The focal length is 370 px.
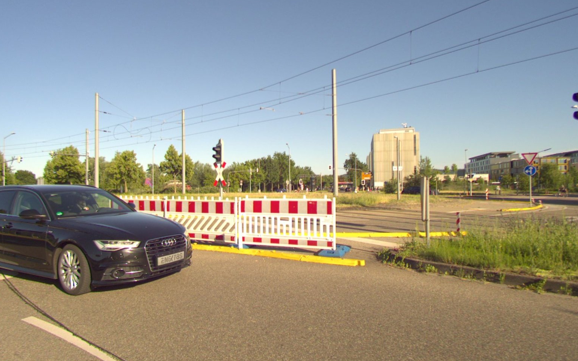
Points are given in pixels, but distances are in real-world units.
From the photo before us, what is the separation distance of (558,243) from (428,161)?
7374 centimetres

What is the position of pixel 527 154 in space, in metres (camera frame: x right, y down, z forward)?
(14.41, -1.53, 24.20)

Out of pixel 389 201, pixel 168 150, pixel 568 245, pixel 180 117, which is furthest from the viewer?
pixel 168 150

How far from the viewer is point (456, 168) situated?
226 feet

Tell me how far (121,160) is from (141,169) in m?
4.47

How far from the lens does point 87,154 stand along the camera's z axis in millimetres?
45945

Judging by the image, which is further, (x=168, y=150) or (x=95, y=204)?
(x=168, y=150)

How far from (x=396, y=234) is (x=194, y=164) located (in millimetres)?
72479

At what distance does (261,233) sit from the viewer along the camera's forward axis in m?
9.61

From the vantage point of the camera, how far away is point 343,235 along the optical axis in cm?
943

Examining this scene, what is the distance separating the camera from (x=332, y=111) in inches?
986

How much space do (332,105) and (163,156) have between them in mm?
58263

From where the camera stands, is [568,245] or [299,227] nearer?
[568,245]

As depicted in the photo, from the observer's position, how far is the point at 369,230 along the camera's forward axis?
9.72 m

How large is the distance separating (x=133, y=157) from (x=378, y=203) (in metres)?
63.7

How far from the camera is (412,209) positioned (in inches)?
706

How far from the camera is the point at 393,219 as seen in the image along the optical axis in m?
13.5

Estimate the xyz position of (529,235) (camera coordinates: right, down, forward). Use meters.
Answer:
(4.06, 0.91, 6.77)

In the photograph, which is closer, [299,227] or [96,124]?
[299,227]

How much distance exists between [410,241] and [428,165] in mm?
71068

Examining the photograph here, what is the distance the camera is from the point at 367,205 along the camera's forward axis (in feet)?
67.9

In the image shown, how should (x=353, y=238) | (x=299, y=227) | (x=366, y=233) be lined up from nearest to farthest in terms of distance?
(x=353, y=238) < (x=366, y=233) < (x=299, y=227)

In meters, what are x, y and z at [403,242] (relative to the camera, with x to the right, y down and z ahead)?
(2.46, 1.31, 8.40)
